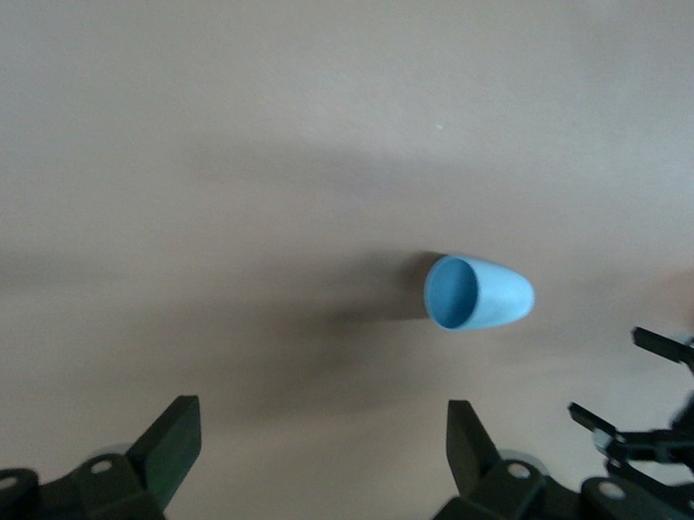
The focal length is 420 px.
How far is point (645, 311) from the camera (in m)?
0.69
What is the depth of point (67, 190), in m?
0.29
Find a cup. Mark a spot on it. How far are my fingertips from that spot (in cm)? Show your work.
Where the fingertips would meet: pixel (324, 423), depth ~ 16.4 cm
Cup: pixel (466, 302), depth ~ 45.9 cm
Forward = object depth - fingertip depth = 45.9 - 16.4 = 29.5 cm
Right of the fingertips ~ 13.7 cm
Down from the fingertips ~ -2.1 cm
Straight-line distance = sqrt(forward**2 + right**2 + down**2) = sqrt(29.5**2 + 13.7**2 + (-2.1)**2) = 32.6 cm
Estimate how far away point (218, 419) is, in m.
0.40
